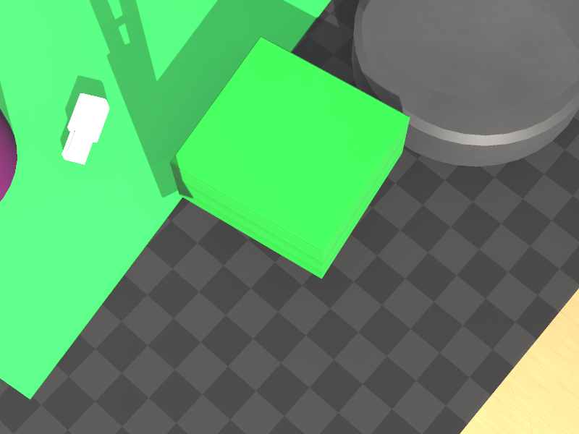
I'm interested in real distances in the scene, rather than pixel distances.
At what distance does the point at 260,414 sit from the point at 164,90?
18.9cm

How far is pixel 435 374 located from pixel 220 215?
13.8cm

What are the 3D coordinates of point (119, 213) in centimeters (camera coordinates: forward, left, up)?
(55.9, 9.1, 0.2)

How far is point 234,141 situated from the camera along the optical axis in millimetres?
523

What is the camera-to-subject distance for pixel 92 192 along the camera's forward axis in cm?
56.4

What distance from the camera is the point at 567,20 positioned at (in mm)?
439

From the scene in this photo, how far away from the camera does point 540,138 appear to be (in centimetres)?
54.9

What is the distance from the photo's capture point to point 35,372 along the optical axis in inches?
20.85

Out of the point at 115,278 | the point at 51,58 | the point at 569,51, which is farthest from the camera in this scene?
the point at 51,58

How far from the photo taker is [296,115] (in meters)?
0.528

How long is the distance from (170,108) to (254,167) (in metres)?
0.087

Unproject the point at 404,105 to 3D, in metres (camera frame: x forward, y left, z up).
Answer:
(0.543, -0.060, 0.058)

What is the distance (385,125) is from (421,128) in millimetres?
26

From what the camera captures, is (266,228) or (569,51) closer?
(569,51)

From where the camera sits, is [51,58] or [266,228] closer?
[266,228]

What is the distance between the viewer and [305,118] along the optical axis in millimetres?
527

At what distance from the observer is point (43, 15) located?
0.603m
